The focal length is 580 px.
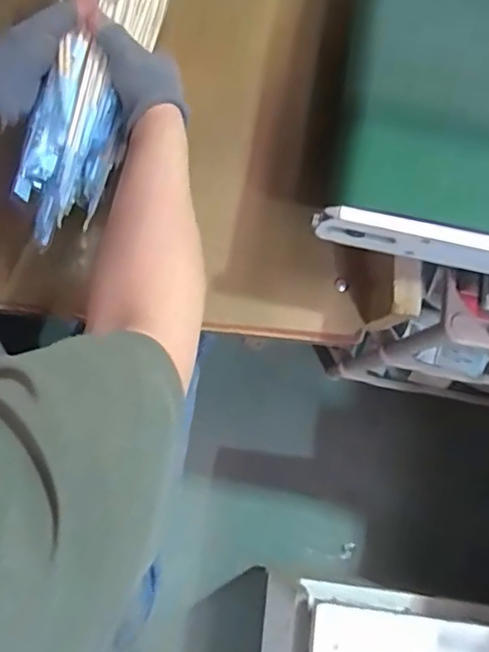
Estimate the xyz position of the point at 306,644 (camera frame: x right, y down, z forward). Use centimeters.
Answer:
(7.7, 40.3, 78.9)

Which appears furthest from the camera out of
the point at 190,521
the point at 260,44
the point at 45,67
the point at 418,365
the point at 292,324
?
the point at 190,521

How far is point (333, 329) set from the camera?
0.541 metres

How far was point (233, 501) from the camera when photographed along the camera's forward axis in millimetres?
982

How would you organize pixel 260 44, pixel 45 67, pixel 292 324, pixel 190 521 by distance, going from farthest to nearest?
pixel 190 521
pixel 260 44
pixel 292 324
pixel 45 67

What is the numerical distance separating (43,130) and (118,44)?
0.099 meters

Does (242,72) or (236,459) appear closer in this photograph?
(242,72)

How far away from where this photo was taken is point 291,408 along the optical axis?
3.354 ft

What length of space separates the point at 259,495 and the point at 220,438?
113 mm

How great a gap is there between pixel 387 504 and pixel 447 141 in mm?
745

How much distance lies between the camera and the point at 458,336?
0.601 metres

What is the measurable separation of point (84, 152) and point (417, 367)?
20.59 inches

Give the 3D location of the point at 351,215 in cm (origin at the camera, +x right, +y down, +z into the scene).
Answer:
(8.0, -8.4, 44.0)

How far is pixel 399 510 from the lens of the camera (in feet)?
3.435

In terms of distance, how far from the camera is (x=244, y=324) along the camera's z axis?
0.534 meters

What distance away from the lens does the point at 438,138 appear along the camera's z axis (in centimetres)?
45.3

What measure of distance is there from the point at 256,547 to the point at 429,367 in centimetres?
41.8

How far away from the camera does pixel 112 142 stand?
47.5 centimetres

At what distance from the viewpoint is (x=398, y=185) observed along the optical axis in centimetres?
48.8

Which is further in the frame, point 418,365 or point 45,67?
point 418,365

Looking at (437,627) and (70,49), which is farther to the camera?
(437,627)

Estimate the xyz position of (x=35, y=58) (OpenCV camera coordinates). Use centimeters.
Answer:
(-17.2, -22.1, 45.3)

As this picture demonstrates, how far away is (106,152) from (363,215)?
8.58 inches
